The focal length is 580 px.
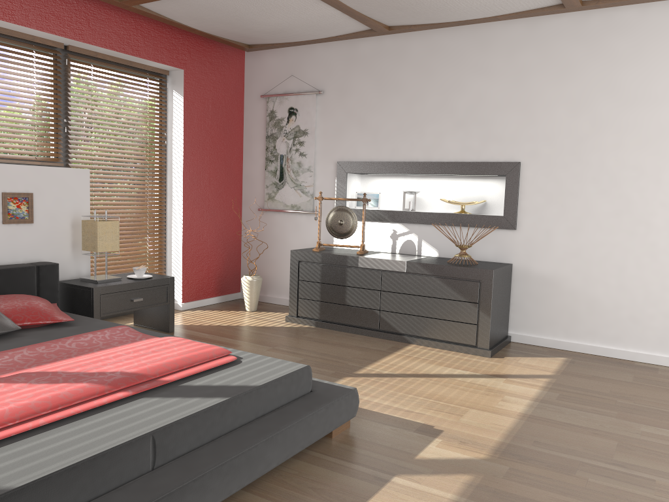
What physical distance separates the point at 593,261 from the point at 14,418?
12.2 ft

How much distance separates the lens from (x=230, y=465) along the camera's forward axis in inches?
76.8

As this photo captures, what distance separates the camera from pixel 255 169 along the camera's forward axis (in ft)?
18.6

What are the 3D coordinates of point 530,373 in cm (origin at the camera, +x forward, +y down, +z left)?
(366, 77, -123)

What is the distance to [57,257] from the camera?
401 centimetres

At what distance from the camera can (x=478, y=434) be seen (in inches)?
106

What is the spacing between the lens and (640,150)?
3.94 meters

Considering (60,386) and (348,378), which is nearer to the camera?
(60,386)

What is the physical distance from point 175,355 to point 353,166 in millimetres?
2941

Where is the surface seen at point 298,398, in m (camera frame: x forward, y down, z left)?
(2.56, 0.65, 0.16)

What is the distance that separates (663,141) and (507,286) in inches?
55.7

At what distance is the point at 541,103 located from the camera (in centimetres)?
425

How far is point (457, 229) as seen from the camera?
4.64 meters

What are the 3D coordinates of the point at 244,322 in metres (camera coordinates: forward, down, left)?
(4.79, 0.59, 0.74)

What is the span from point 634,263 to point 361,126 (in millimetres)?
2404

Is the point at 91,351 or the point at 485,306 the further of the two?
the point at 485,306

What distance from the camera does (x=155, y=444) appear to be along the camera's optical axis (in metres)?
1.86

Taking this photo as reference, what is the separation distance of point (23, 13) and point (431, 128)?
9.89 feet

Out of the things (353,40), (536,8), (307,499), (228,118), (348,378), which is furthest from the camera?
(228,118)

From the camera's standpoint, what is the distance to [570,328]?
4247mm

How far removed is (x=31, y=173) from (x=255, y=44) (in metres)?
2.31

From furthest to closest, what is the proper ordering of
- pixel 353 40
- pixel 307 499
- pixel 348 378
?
pixel 353 40 > pixel 348 378 > pixel 307 499

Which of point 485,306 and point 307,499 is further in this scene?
point 485,306
